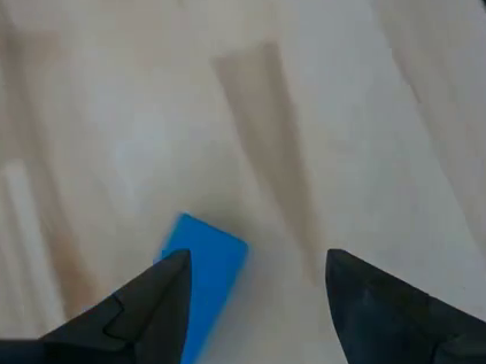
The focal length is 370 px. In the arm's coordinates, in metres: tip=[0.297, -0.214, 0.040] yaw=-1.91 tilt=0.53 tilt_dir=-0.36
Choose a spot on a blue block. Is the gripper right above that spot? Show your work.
Blue block: pixel (203, 272)
Going straight down, the gripper lands at: (251, 269)
Offset right in the picture ≈ -0.020 m
Offset up in the picture ≈ -0.002 m
Picture right, in the arm's axes = (cos(yaw), sin(yaw)) = (cos(-1.91), sin(-1.91)) = (-0.333, -0.943)
Picture up, in the arm's axes = (-sin(yaw), cos(yaw)) = (0.943, -0.333)
Move = offset right × picture right + offset up × picture up = -0.020 × (-0.333, -0.943) + (-0.002) × (0.943, -0.333) = (0.005, 0.020) m
Goal = tip + move = (0.297, -0.214) + (0.005, 0.020) = (0.302, -0.194) m
Length of the move = √(0.005² + 0.020²) = 0.021 m
Lined up (within 0.02 m)? 0.021 ≥ 0.02, so no
